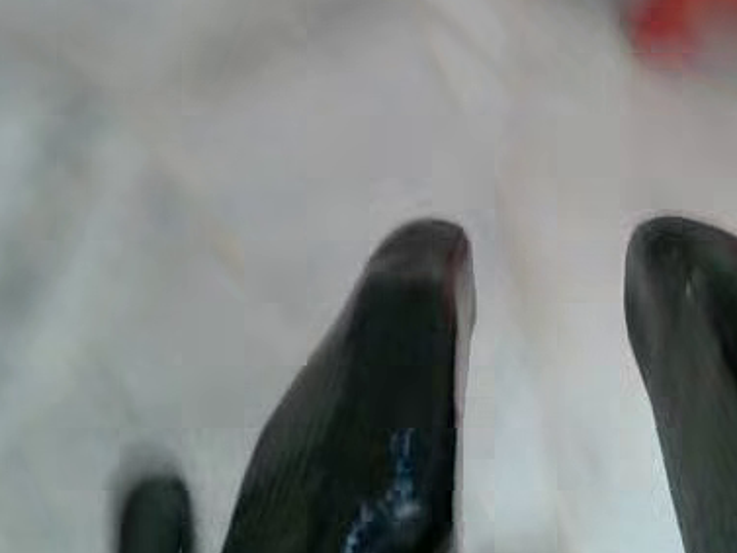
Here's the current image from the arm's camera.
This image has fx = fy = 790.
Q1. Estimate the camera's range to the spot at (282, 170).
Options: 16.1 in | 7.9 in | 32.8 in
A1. 32.8 in

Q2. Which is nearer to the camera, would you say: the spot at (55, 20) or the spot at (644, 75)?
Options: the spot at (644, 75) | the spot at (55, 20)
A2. the spot at (644, 75)

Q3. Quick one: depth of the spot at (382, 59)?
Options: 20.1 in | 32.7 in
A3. 32.7 in

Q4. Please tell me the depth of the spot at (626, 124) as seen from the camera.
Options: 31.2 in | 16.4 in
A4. 31.2 in

